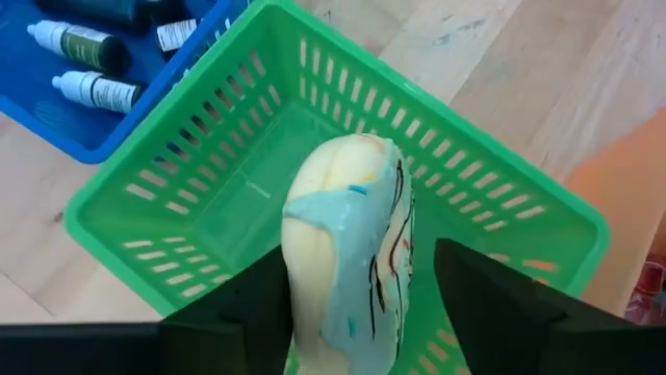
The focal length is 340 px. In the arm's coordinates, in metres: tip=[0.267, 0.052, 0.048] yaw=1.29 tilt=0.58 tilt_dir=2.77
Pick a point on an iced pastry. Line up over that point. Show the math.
Iced pastry: pixel (349, 245)
Spot straight below the gripper: (366, 249)
Offset right in the picture ~ -0.009 m
Offset up in the picture ~ -0.002 m
Picture right, in the arm's axes = (cos(yaw), sin(yaw)) = (cos(1.29), sin(1.29)) = (0.277, 0.961)
Picture up, in the arm's axes = (-sin(yaw), cos(yaw)) = (-0.961, 0.277)
Move = offset right * picture right + offset up * picture up = -0.009 * (0.277, 0.961) + (-0.002) * (-0.961, 0.277) = (-0.001, -0.009) m
New position = tip + move = (0.267, 0.052) + (-0.001, -0.009) = (0.266, 0.043) m
Length of the move = sqrt((-0.001)**2 + (-0.009)**2) = 0.009 m
Lined up to begin with (within 0.02 m)? 0.009 < 0.02, so yes
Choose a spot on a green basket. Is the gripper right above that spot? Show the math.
Green basket: pixel (186, 208)
Spot straight below the gripper: (366, 249)
Offset right in the picture ~ -0.078 m
Offset up in the picture ~ 0.021 m
Picture right, in the arm's axes = (cos(yaw), sin(yaw)) = (cos(1.29), sin(1.29)) = (0.277, 0.961)
Picture up, in the arm's axes = (-sin(yaw), cos(yaw)) = (-0.961, 0.277)
Move = offset right * picture right + offset up * picture up = -0.078 * (0.277, 0.961) + 0.021 * (-0.961, 0.277) = (-0.042, -0.069) m
New position = tip + move = (0.267, 0.052) + (-0.042, -0.069) = (0.225, -0.017) m
Length of the move = sqrt((-0.042)**2 + (-0.069)**2) = 0.081 m
Lined up (within 0.02 m)? 0.081 >= 0.02, so no
